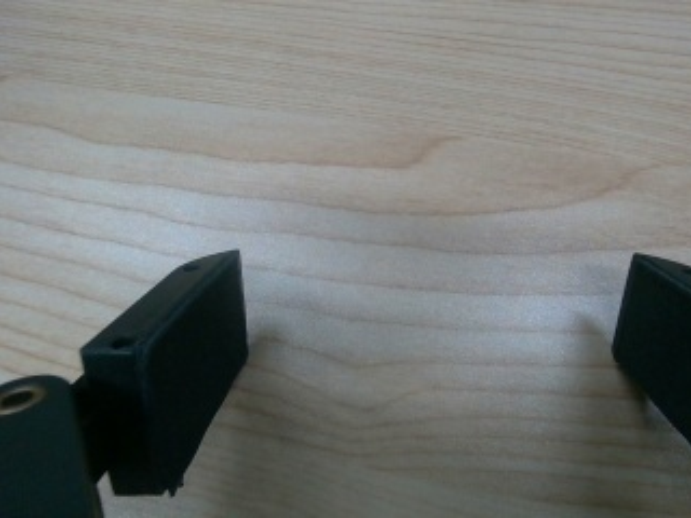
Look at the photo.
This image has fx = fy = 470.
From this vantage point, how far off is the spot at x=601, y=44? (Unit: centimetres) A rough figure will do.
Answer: 14 centimetres
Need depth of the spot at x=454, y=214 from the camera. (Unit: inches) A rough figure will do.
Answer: 5 inches
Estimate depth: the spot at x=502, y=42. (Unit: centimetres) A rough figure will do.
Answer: 14 centimetres
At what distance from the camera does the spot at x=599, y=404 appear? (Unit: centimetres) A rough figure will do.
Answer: 9 centimetres
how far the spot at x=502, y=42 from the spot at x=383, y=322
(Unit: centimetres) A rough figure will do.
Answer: 10 centimetres
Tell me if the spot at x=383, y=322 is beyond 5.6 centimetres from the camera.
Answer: yep
